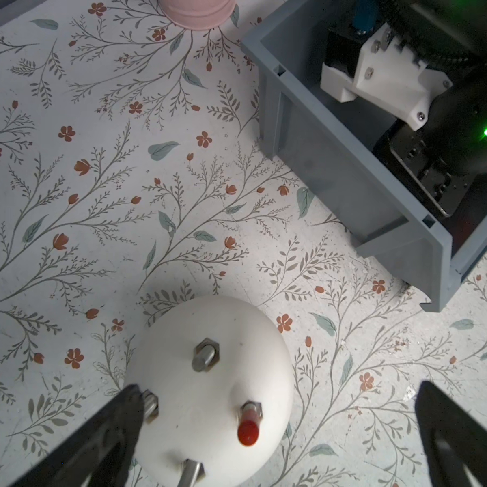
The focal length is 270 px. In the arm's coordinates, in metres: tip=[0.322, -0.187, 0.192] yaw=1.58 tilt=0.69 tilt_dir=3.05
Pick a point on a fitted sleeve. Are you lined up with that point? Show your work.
Fitted sleeve: at (248, 434)
Going straight down, the gripper lands at: (265, 359)
Error right in the image ≈ -0.009 m
Error up in the image ≈ -0.027 m
Image right, in the arm's axes = (cos(yaw), sin(yaw)) = (cos(1.58), sin(1.58)) = (-0.009, 1.000)
Image up, in the arm's axes = (-sin(yaw), cos(yaw)) = (-1.000, -0.009)
Move = error right × image right + error up × image up = -0.009 × (-0.009, 1.000) + (-0.027) × (-1.000, -0.009) = (0.027, -0.009) m
Target = tip + move = (0.322, -0.187) + (0.027, -0.009) = (0.349, -0.196) m
Length of the move = √(0.027² + (-0.009)²) = 0.028 m
Lined up (within 0.02 m)? 0.028 ≥ 0.02, so no
